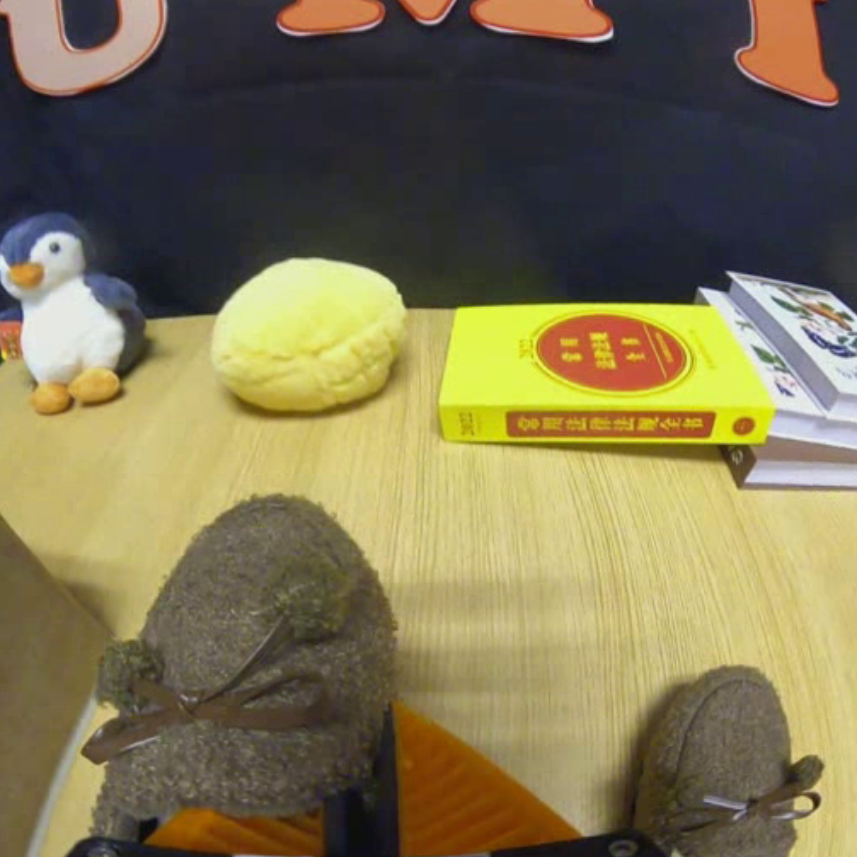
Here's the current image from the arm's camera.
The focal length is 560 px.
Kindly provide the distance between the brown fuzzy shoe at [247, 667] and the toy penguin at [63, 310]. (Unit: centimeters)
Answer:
Around 51.2 centimeters.
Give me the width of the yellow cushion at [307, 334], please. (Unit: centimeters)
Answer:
About 15.7 centimeters, judging by the image.
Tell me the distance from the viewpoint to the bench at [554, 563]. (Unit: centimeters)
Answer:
Close to 34.2 centimeters.
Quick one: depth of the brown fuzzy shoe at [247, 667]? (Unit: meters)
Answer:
It's 0.119 meters away.
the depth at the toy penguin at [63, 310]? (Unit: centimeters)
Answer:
About 47.5 centimeters.
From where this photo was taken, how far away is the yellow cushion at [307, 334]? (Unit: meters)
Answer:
It's roughly 0.419 meters from the lens.
